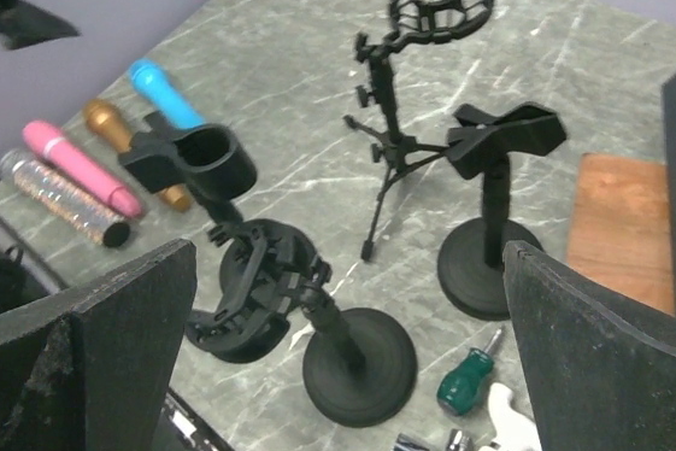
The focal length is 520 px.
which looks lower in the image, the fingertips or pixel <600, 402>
pixel <600, 402>
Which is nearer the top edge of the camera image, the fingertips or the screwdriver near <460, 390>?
the fingertips
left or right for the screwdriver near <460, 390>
right
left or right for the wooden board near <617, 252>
right
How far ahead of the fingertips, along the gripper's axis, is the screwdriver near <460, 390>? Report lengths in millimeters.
72 mm
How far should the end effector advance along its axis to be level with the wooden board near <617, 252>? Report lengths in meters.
0.195 m
